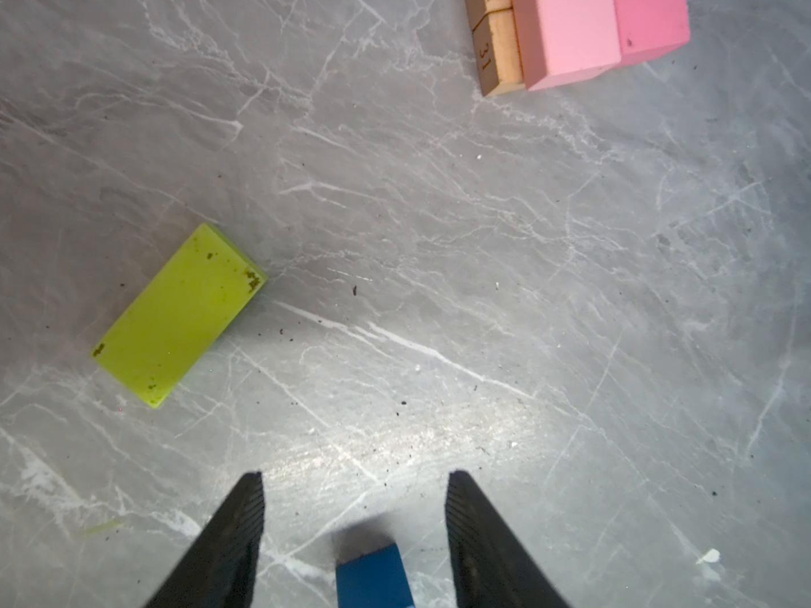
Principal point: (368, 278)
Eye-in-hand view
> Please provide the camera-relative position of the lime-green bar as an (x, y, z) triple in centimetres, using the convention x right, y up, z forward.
-6.4, -1.3, 14.0
